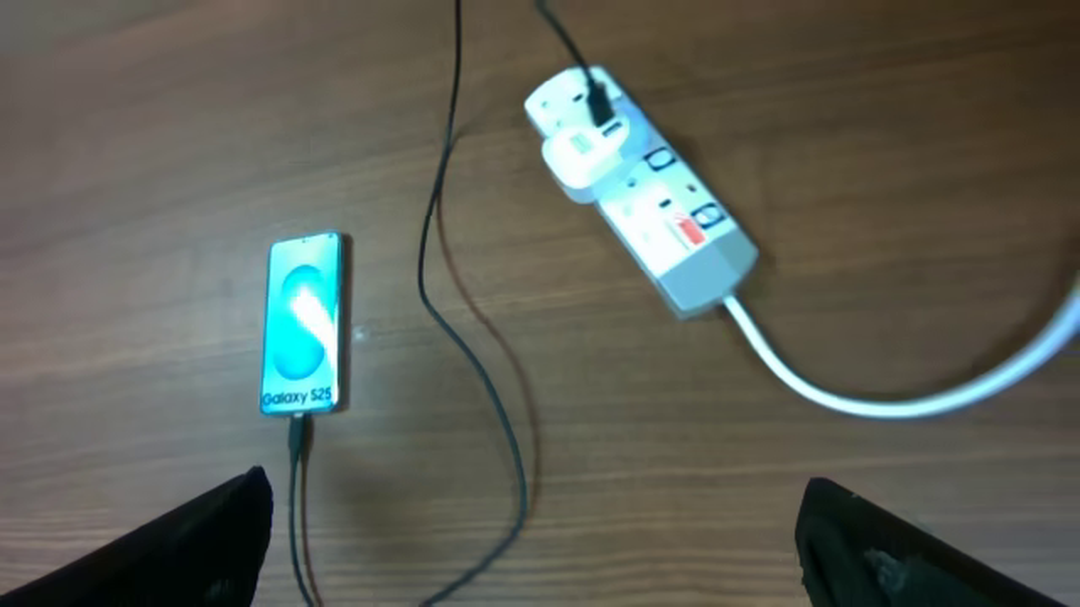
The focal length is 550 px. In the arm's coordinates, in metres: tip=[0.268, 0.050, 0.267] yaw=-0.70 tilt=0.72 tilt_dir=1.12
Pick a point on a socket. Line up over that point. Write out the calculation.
Socket: pixel (650, 186)
Spot straight below the gripper: (626, 464)
Gap right in the image ~ 0.025 m
Gap up in the image ~ 0.183 m
Image right, in the arm's axes = (cos(yaw), sin(yaw)) = (cos(-0.70), sin(-0.70)) = (0.765, -0.644)
Image up, in the arm's axes = (-sin(yaw), cos(yaw)) = (0.644, 0.765)
Move = gap right * image right + gap up * image up = 0.025 * (0.765, -0.644) + 0.183 * (0.644, 0.765) = (0.137, 0.124) m
New position = tip + move = (0.268, 0.050) + (0.137, 0.124) = (0.405, 0.174) m
Distance to move = sqrt(0.137**2 + 0.124**2) = 0.185 m
Lined up before moving (within 0.02 m)? 0.185 >= 0.02, so no
